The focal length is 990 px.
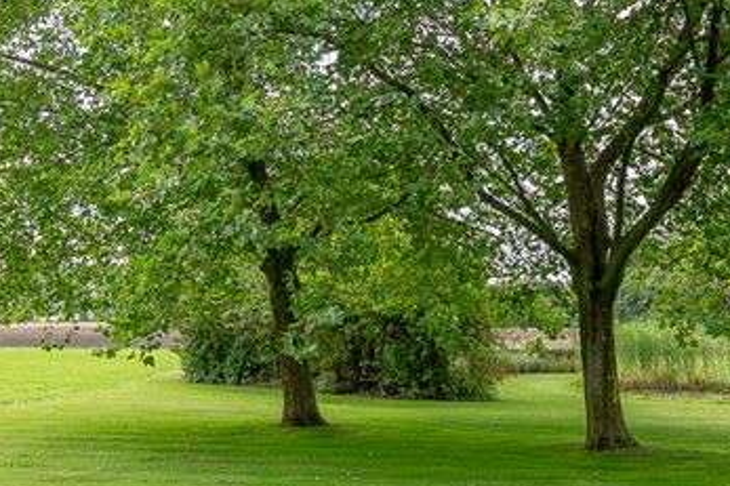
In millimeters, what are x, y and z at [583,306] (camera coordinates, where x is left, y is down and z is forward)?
(-2907, 864, 13582)

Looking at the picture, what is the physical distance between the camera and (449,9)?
12.2 meters

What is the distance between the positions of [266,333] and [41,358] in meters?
20.1

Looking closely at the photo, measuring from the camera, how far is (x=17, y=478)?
11.0 meters

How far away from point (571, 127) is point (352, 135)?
240cm

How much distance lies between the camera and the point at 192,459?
1288 centimetres

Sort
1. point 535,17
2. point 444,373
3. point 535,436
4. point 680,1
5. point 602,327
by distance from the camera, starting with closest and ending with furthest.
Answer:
point 535,17
point 680,1
point 602,327
point 535,436
point 444,373

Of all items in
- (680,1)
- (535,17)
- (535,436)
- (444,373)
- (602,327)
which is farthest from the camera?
(444,373)

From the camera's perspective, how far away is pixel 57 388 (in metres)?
26.4

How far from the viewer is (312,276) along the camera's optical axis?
46.7 ft

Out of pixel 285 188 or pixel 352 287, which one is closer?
pixel 285 188

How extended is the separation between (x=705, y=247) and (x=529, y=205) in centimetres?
240

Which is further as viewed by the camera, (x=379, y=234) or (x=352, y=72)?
(x=379, y=234)

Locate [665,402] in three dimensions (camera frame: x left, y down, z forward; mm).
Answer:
(-6917, 3726, 23407)

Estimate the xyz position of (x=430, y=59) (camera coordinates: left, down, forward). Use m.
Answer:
(-0.74, -2.11, 11.94)

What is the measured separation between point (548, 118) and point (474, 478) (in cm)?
419

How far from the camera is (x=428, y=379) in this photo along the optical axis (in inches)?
987

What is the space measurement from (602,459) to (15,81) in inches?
390

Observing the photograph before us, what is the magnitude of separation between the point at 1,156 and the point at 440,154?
662 centimetres

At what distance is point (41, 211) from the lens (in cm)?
1349

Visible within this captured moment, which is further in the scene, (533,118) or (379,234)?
(379,234)

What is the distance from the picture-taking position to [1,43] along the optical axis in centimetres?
1503

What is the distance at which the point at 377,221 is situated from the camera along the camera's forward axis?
14.6m
